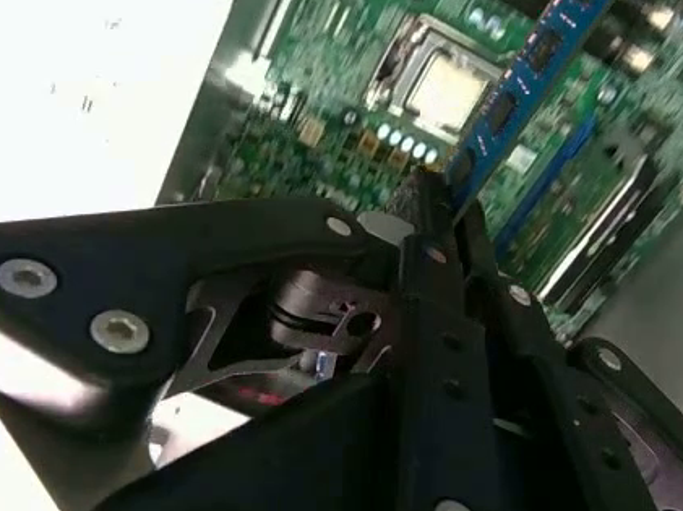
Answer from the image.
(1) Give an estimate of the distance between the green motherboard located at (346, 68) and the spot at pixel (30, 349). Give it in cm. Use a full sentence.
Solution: The distance from the green motherboard located at (346, 68) to the spot at pixel (30, 349) is 28.7 cm.
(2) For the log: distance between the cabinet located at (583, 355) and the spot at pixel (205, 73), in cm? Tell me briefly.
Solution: I can't find the cabinet in this picture.
